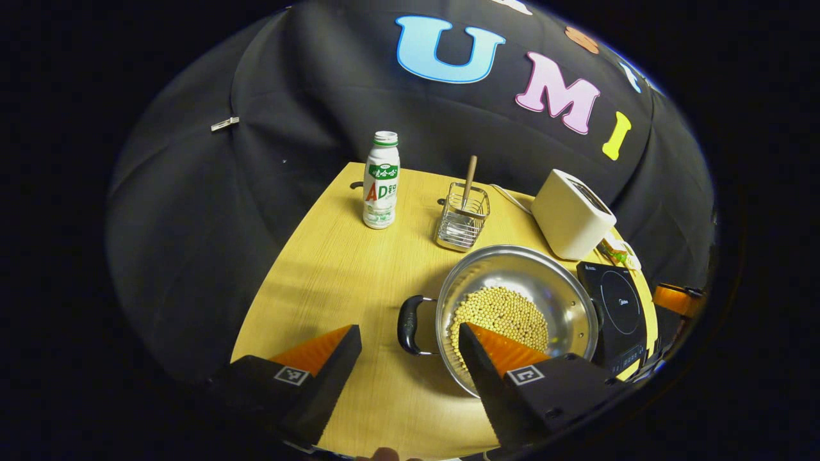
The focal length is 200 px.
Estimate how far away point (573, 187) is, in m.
0.356
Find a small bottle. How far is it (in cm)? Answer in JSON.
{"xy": [382, 159], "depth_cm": 29.7}
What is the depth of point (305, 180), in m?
0.636
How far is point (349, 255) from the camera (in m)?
0.329
